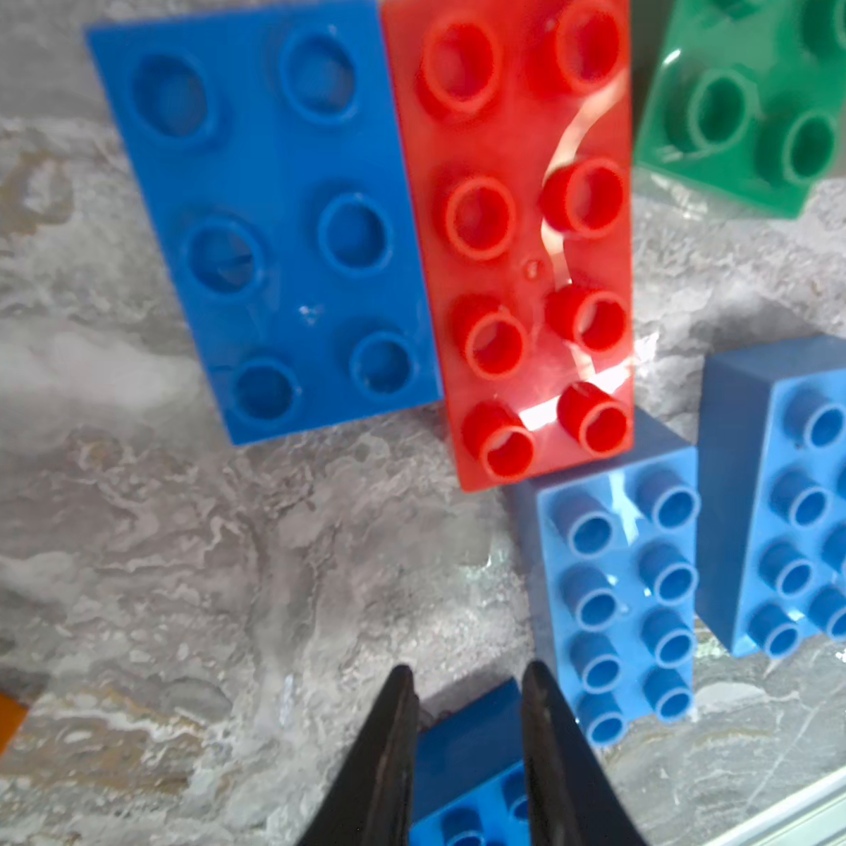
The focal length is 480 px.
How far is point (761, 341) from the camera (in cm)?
10.5
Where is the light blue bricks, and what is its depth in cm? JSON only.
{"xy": [625, 586], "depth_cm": 9.5}
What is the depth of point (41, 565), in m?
0.088
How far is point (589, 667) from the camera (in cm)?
9.3
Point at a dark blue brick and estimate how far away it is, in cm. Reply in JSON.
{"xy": [470, 777], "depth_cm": 10.9}
